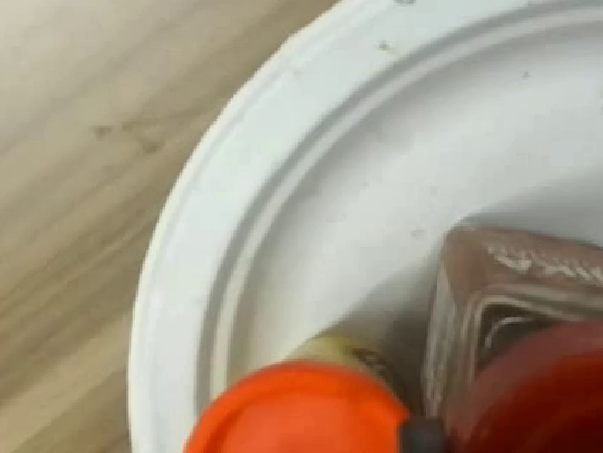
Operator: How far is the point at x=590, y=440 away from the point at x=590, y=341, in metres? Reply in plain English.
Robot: Straight-line distance, the point at x=590, y=440 to the point at x=590, y=341: 0.014 m.
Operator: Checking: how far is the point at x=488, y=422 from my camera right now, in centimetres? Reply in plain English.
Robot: The point at x=488, y=422 sits 13.6 cm from the camera.
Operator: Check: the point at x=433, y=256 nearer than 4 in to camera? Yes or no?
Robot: No.
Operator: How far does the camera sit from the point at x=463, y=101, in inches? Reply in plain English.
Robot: The point at x=463, y=101 sits 9.1 in from the camera.
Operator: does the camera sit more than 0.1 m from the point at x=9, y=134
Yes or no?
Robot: Yes.
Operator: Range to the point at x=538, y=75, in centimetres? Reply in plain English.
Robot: The point at x=538, y=75 has a depth from the camera of 22.7 cm.
